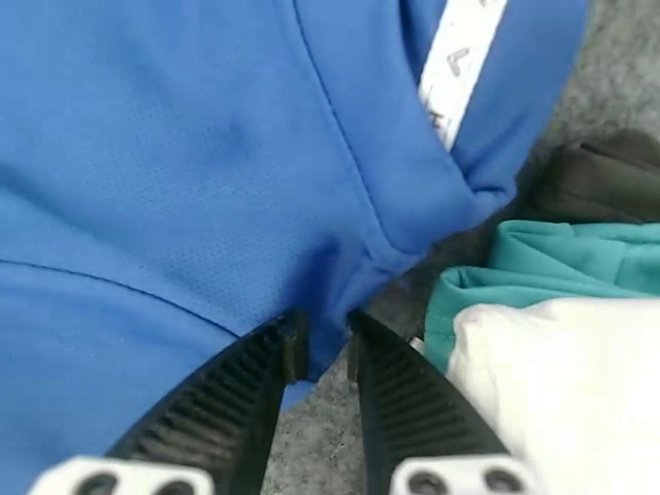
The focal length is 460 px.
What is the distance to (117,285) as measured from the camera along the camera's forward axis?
126mm

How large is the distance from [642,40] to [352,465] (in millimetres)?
154

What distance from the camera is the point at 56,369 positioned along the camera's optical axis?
0.130 metres

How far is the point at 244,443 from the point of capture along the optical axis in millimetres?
85

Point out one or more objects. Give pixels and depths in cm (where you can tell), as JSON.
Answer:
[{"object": "dark garment", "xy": [608, 182], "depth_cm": 11.5}, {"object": "white shirt", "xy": [557, 392]}, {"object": "teal shirt", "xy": [536, 258], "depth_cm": 11.7}]

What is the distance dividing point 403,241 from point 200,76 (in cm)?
6.6

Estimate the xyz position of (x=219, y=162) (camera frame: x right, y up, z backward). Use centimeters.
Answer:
(-3.1, 2.2, -12.2)

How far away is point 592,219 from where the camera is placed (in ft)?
0.393

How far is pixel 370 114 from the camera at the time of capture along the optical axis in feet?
0.375

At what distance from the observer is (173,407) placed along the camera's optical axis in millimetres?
89

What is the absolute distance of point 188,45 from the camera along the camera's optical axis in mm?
116

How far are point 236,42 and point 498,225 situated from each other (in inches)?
3.23

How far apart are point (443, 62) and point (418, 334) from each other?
0.260 feet

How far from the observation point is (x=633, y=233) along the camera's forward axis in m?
0.114

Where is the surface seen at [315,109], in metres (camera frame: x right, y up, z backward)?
(-0.006, 0.035, -0.119)
